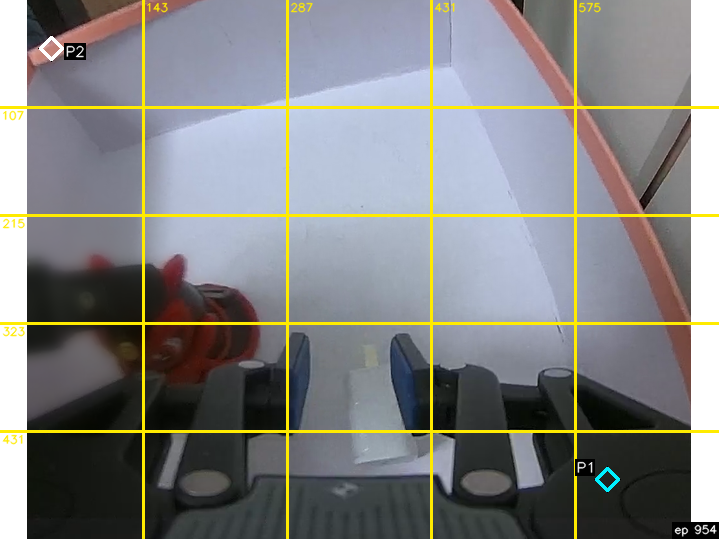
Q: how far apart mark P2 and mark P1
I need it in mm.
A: about 345 mm
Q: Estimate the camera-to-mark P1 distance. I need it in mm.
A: about 56 mm
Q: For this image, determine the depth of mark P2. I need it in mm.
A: about 242 mm
